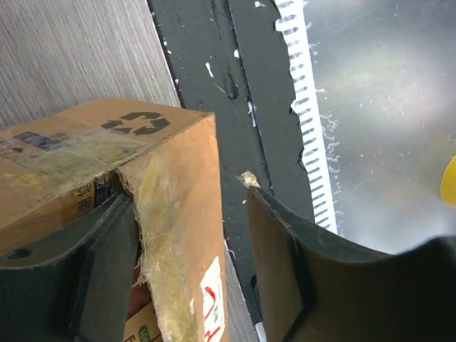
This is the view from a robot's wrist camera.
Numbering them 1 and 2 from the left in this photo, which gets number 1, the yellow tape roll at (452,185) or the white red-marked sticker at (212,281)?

The white red-marked sticker

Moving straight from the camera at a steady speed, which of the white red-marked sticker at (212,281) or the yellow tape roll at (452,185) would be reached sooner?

The white red-marked sticker

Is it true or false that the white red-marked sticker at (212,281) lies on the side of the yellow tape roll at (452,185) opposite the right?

True

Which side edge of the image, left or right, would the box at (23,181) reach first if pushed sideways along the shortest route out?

Left

